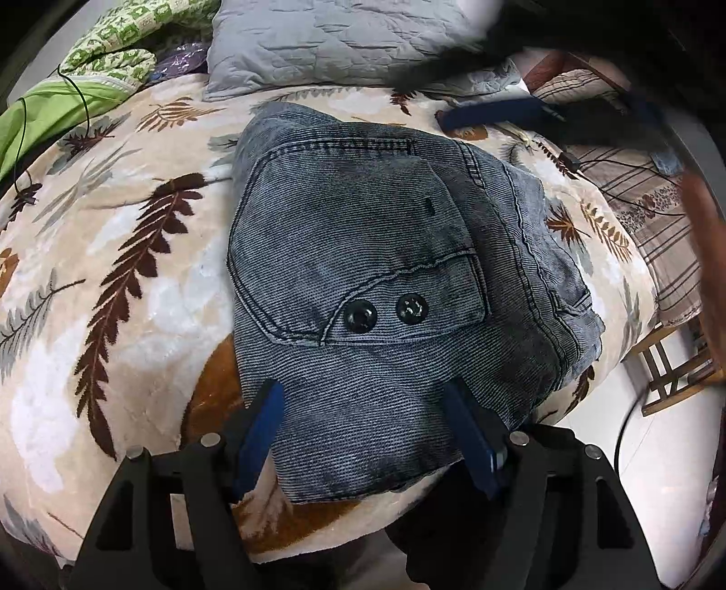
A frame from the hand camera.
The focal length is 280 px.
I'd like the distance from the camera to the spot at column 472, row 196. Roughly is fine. 150 millimeters.
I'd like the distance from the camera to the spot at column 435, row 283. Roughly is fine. 131 millimeters.
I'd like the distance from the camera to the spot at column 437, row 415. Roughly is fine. 114 millimeters.
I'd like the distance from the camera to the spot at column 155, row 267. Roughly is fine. 148 millimeters.
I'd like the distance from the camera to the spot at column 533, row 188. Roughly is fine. 189 millimeters.
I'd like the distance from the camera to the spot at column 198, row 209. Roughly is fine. 182 millimeters.
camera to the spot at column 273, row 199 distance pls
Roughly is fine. 134 millimeters.
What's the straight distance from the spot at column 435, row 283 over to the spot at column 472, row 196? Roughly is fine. 68 millimeters.
